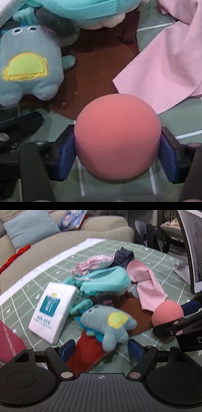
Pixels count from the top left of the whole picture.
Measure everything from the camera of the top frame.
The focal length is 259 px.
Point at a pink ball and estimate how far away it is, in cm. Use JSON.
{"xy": [118, 138], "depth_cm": 12.5}
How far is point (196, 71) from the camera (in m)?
0.174
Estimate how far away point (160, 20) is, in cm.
22.0
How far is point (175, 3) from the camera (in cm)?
20.7
